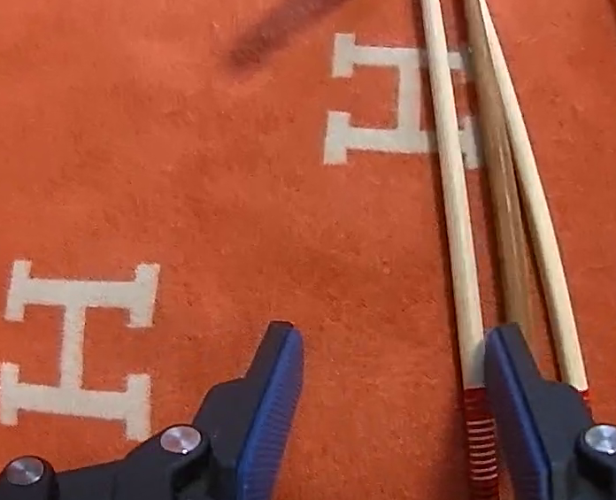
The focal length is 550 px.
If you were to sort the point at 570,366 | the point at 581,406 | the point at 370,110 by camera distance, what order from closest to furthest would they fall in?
the point at 581,406 < the point at 570,366 < the point at 370,110

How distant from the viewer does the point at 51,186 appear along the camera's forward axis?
0.145 metres

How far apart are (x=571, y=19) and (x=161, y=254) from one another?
0.151 metres

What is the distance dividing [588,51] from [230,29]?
117 millimetres

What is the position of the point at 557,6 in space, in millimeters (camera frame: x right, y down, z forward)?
(84, -83, 159)

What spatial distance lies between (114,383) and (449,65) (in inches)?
5.13

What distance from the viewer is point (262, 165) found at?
0.477ft

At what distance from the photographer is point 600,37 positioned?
15.6cm

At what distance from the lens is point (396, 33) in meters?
0.156

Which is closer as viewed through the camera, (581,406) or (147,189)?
(581,406)

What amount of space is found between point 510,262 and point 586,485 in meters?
0.073

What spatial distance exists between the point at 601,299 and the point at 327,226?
7.7 centimetres

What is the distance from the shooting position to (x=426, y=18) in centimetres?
15.3

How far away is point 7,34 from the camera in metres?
0.161

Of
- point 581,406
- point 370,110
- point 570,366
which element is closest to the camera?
point 581,406

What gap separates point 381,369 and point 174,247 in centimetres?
6.1

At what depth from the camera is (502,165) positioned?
14.2 cm

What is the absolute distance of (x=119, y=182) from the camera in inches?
5.71

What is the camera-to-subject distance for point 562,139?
0.478 ft

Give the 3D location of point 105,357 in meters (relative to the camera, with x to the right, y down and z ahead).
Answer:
(-0.053, 0.028, 0.132)

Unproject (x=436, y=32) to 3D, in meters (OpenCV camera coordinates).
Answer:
(0.038, -0.065, 0.151)

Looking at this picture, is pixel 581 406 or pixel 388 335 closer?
pixel 581 406

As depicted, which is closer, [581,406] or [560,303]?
[581,406]
